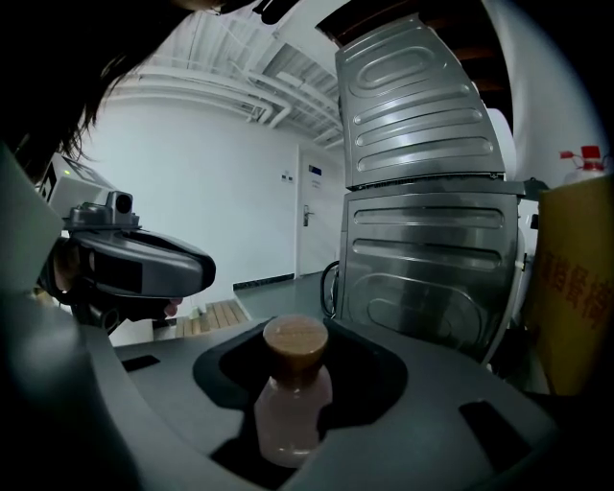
**Question:** Along the viewing direction, how far away is the spot at pixel <347, 220>? Report lengths in feet. Format: JSON
**Answer:** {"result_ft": 1.6}

**Question:** Give the depth of the spot at pixel <352, 315> relative to the camera. Report lengths in feet. Format: JSON
**Answer:** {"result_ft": 1.5}

**Question:** Please tell me the depth of the spot at pixel <226, 294> as seen from the camera. Report lengths in feet. Format: JSON
**Answer:** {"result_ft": 5.1}

**Question:** is the spot at pixel <287, 126> nearer to camera compared to the spot at pixel <382, 286>
Format: JSON
**Answer:** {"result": false}

**Question:** Does the spot at pixel <280, 267> sit beyond the 10 feet mark from the camera? Format: JSON
**Answer:** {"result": false}

**Question:** Compute the depth of the spot at pixel <333, 195> in camera coordinates. Report lengths in feet. Format: JSON
**Answer:** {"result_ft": 8.2}

